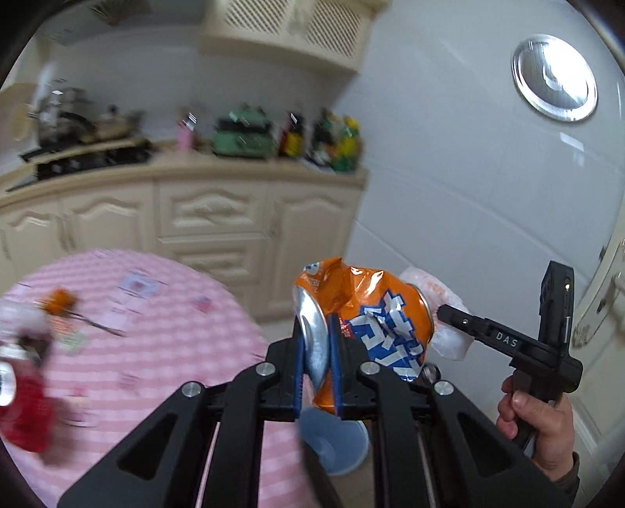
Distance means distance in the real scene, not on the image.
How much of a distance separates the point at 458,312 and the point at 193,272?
0.365 m

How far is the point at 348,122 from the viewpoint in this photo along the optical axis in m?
0.875

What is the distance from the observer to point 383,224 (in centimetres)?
92.3

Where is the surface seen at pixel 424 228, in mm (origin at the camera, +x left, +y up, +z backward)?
(-372, 114, -752)

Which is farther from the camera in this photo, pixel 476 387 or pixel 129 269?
pixel 476 387

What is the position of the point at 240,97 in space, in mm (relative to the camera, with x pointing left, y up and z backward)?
(390, 859, -1006)

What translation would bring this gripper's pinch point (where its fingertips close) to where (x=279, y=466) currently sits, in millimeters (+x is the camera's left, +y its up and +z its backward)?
(30, -139, -17)

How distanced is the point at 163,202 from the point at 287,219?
46.9 centimetres

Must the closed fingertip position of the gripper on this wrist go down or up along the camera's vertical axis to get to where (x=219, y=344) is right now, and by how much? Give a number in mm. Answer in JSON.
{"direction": "down", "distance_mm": 60}

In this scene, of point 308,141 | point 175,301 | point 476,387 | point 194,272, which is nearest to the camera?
point 175,301

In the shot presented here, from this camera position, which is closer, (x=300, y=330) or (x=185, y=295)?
(x=300, y=330)

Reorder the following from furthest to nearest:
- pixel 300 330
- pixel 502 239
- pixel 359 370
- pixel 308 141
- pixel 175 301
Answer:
pixel 308 141, pixel 502 239, pixel 175 301, pixel 300 330, pixel 359 370

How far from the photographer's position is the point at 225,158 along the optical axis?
0.805 meters

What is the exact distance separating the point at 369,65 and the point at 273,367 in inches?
49.50

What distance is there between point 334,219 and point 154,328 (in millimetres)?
870

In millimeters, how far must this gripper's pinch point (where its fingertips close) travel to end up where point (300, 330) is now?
27

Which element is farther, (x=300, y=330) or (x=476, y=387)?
(x=476, y=387)

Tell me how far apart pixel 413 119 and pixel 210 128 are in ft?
3.191

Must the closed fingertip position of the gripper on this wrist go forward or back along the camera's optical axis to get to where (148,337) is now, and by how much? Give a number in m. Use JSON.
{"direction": "forward", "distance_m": 0.094}

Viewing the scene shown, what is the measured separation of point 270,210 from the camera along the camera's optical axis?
86.6cm

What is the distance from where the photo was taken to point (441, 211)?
68.6cm

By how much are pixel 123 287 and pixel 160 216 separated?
50.3 centimetres

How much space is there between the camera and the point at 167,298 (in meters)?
0.286

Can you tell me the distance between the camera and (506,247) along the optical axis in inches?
19.77

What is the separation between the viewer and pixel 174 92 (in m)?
0.825

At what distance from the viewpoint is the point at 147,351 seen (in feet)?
0.682

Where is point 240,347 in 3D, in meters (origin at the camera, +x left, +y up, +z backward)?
(0.085, -0.098, -0.254)
